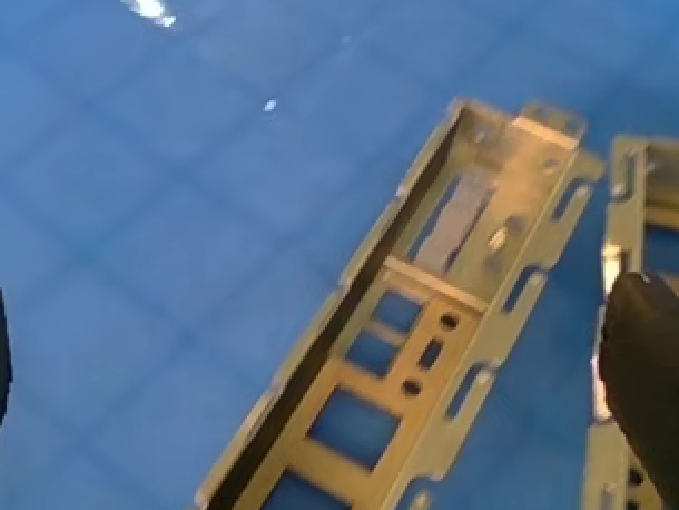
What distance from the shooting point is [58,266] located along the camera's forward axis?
0.707ft

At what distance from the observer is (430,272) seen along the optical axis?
21.0cm

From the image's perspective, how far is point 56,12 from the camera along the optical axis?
0.862 feet

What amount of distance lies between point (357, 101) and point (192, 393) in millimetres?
92

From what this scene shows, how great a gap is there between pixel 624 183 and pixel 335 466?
8.5cm

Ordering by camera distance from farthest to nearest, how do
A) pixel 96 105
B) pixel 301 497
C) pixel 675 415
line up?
pixel 96 105 → pixel 301 497 → pixel 675 415

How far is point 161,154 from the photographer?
0.776 feet

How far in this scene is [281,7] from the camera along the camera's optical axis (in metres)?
0.270

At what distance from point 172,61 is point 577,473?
14.4cm

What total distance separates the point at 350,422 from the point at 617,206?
70 millimetres

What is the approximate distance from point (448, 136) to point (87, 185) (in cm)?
8.6

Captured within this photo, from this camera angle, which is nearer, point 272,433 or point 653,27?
point 272,433

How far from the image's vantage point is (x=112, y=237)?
0.221 m

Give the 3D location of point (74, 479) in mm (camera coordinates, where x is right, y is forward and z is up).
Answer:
(-53, 187, -45)

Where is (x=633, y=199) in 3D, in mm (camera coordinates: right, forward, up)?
(60, 205, 11)

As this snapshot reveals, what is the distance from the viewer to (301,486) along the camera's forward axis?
0.186m

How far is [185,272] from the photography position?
217 mm

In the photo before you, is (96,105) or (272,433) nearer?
(272,433)

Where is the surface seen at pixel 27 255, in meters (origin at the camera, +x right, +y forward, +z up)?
(-0.072, 0.216, 0.000)

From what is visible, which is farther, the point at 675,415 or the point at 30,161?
the point at 30,161

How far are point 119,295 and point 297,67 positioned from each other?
8.2cm

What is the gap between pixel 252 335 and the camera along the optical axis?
20.9cm

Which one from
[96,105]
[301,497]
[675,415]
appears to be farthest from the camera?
[96,105]
